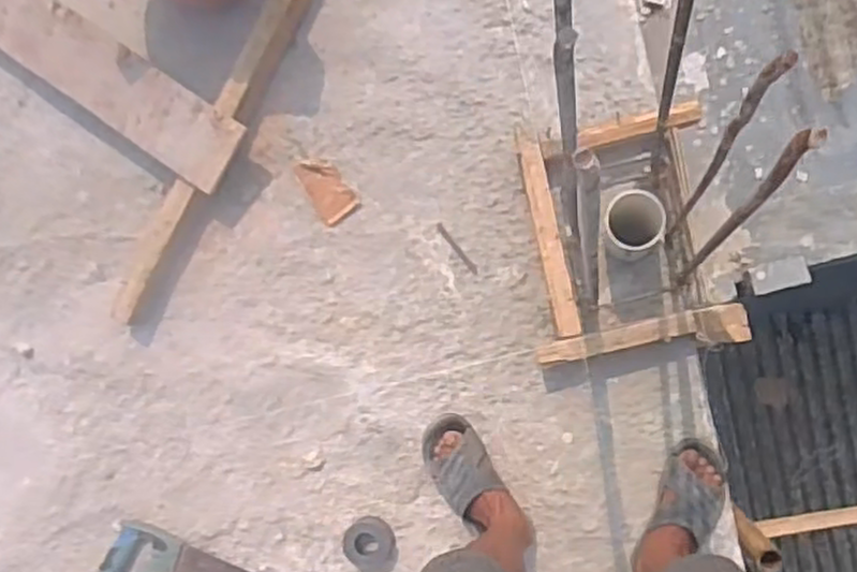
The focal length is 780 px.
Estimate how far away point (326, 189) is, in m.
1.401
